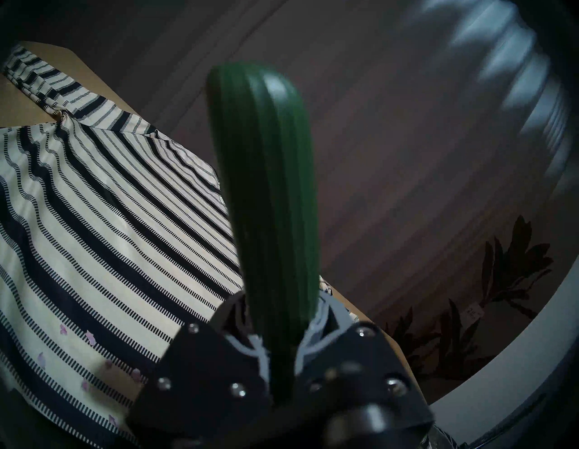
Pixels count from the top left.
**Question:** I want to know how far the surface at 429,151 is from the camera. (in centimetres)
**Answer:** The surface at 429,151 sits about 98.3 centimetres away.

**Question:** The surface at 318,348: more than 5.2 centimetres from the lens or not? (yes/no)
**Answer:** Yes

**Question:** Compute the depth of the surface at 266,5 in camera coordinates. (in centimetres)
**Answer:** Looks like 79.2 centimetres.

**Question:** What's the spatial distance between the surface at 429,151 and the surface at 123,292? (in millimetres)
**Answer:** My estimate is 1227 millimetres.

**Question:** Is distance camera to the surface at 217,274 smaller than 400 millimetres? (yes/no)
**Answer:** Yes

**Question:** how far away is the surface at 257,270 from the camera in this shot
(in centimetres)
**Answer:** 7.2 centimetres, roughly.

